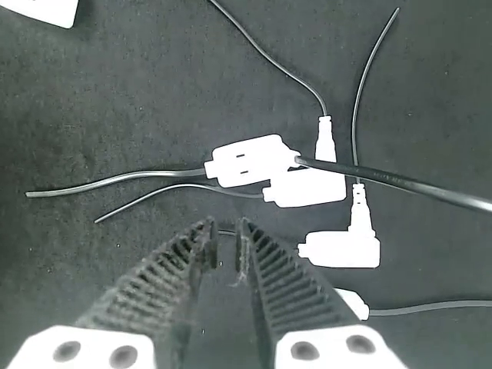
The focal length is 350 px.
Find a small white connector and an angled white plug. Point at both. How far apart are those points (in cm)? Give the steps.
Small white connector: at (254, 161), depth ≈ 24.9 cm
Angled white plug: at (303, 187), depth ≈ 25.5 cm
Offset across the image ≈ 4.1 cm
Depth offset = 25.5 − 24.9 = 0.6 cm
Straight-line distance = √(offset across the image² + depth offset²) = √(4.1² + 0.6²) = 4.1 cm
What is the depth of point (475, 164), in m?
0.290
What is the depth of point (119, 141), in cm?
26.3
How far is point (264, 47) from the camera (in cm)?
26.1
